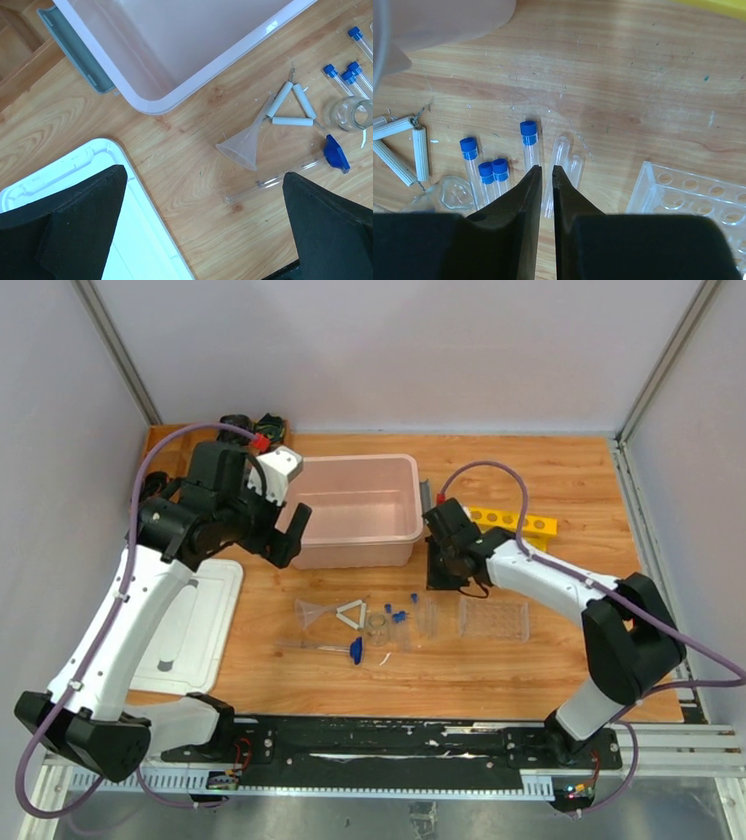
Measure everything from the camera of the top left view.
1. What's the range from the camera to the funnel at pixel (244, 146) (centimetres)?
The depth is 35.9 cm.
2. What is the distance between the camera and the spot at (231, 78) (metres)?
About 0.388 m from the camera.
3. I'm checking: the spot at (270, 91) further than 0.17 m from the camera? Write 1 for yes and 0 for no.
1
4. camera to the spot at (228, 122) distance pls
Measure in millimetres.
About 394 mm from the camera.
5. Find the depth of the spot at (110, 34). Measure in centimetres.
31.6 cm from the camera.
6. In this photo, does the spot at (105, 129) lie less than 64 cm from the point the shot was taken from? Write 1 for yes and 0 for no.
1
